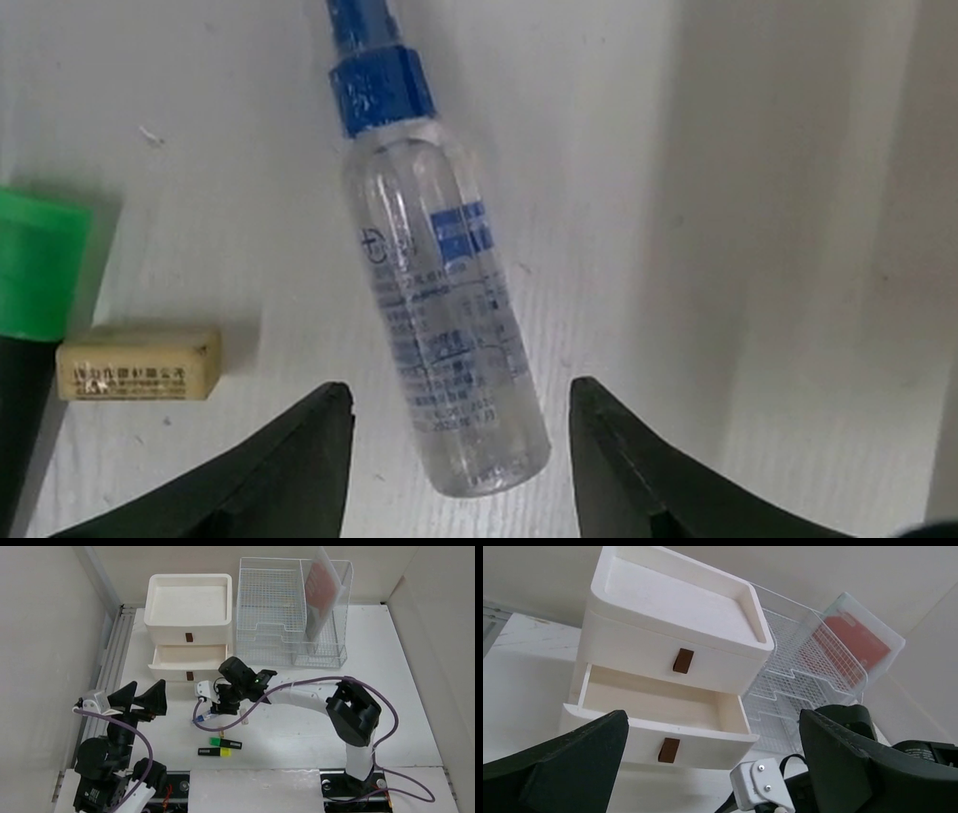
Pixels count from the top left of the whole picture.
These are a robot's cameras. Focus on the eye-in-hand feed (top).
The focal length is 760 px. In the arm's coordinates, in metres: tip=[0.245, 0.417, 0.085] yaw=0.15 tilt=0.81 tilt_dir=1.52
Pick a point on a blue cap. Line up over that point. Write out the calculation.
Blue cap: at (381, 87)
Going straight down, the gripper lands at: (438, 369)
Offset right in the picture ≈ -0.012 m
Offset up in the picture ≈ 0.067 m
Picture right, in the arm's axes = (cos(yaw), sin(yaw)) = (cos(0.15), sin(0.15)) = (0.989, 0.149)
Picture up, in the arm's axes = (-sin(yaw), cos(yaw)) = (-0.149, 0.989)
Move = offset right × picture right + offset up × picture up = -0.012 × (0.989, 0.149) + 0.067 × (-0.149, 0.989) = (-0.022, 0.064) m
Target = tip + move = (0.245, 0.417) + (-0.022, 0.064) = (0.223, 0.481) m
Distance to move = √((-0.022)² + 0.064²) = 0.068 m
Lined up to begin with (within 0.02 m)? 0.068 ≥ 0.02, so no
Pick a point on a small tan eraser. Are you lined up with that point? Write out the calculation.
Small tan eraser: at (139, 365)
Going straight down, the gripper lands at: (438, 369)
Offset right in the picture ≈ -0.068 m
Offset up in the picture ≈ 0.003 m
Picture right, in the arm's axes = (cos(yaw), sin(yaw)) = (cos(0.15), sin(0.15)) = (0.989, 0.149)
Picture up, in the arm's axes = (-sin(yaw), cos(yaw)) = (-0.149, 0.989)
Move = offset right × picture right + offset up × picture up = -0.068 × (0.989, 0.149) + 0.003 × (-0.149, 0.989) = (-0.068, -0.007) m
Target = tip + move = (0.245, 0.417) + (-0.068, -0.007) = (0.177, 0.410) m
Distance to move = √((-0.068)² + (-0.007)²) = 0.068 m
Lined up (within 0.02 m)? 0.068 ≥ 0.02, so no
